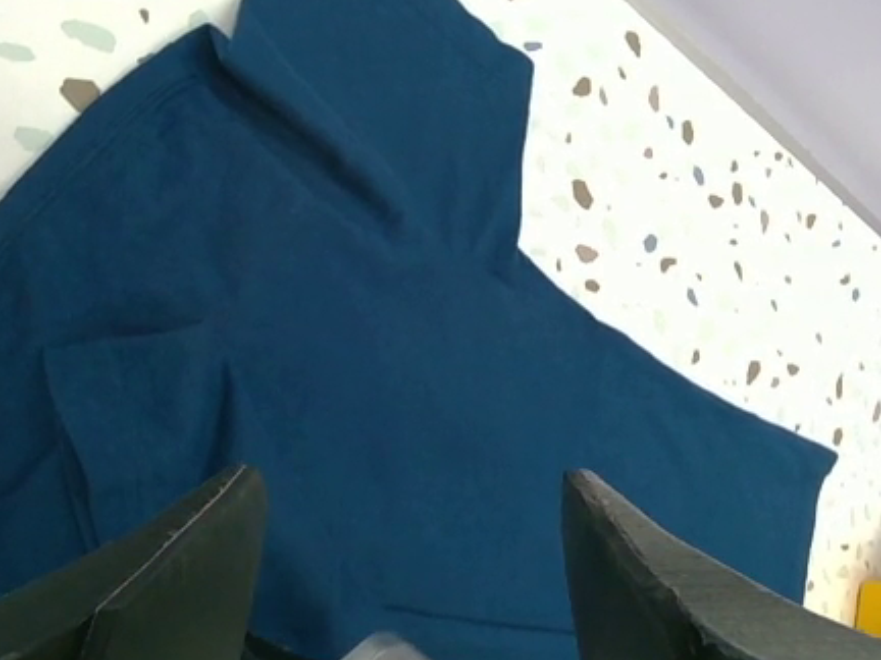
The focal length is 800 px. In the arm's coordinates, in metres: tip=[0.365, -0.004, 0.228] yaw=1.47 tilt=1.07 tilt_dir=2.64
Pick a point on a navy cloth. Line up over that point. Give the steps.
Navy cloth: at (262, 267)
Spot straight below the gripper: (118, 452)
Gap right in the picture ≈ 0.062 m
Gap up in the picture ≈ 0.084 m
Picture right, in the arm's axes = (cos(yaw), sin(yaw)) = (cos(1.47), sin(1.47)) = (0.101, 0.995)
Picture up, in the arm's axes = (-sin(yaw), cos(yaw)) = (-0.995, 0.101)
Move = gap right · picture right + gap up · picture up = 0.062 · (0.101, 0.995) + 0.084 · (-0.995, 0.101) = (-0.077, 0.070) m
New position = tip + move = (0.365, -0.004) + (-0.077, 0.070) = (0.288, 0.066) m
Distance to move = √((-0.077)² + 0.070²) = 0.104 m
Lined up before the move (within 0.02 m)? 0.104 ≥ 0.02, so no
